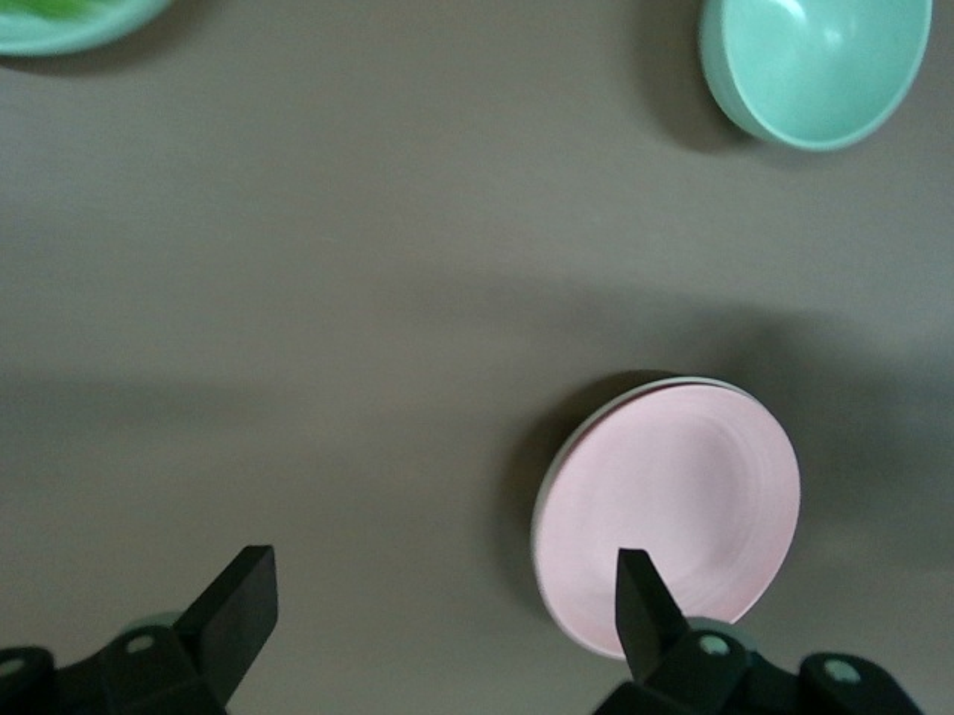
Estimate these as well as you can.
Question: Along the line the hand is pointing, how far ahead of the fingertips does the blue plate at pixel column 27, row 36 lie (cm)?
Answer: 10.6 cm

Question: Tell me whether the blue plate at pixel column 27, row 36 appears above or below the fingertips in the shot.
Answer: above

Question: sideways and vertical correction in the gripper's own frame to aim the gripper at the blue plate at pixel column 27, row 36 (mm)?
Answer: 189 mm left / 198 mm up

